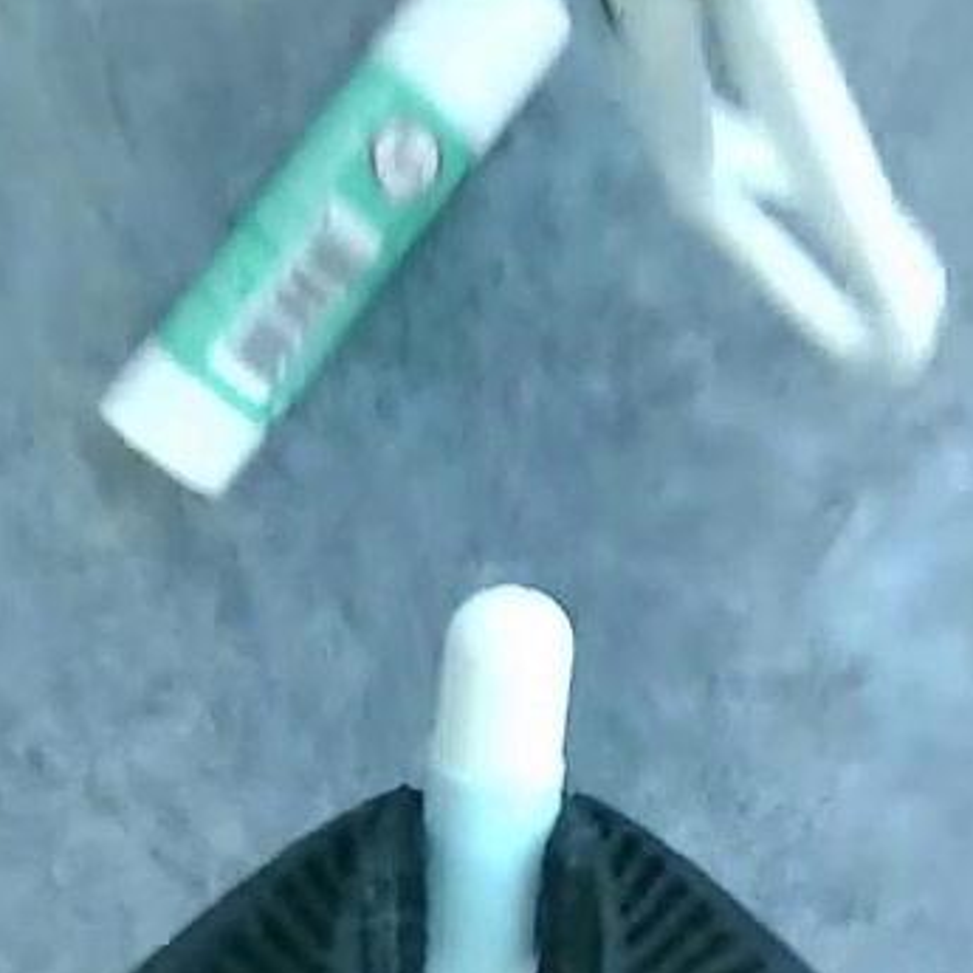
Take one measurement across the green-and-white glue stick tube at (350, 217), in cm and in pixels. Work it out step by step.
Physical span: about 2.0 cm
Edges: (284, 167), (405, 259)
Apparent span = sqrt((405 - 284)^2 + (259 - 167)^2) = 152 px
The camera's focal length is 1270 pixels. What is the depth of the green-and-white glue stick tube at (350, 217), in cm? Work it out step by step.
Depth = focal length * physical span / apparent span = 1270 * 2.0 / 152 = 16.7 cm
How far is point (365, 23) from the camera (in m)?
0.19
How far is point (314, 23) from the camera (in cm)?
18.7
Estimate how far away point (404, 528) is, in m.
0.19
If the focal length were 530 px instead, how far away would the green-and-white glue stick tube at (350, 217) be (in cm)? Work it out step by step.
Depth = focal length * physical span / apparent span = 530 * 2.0 / 152 = 7.0 cm
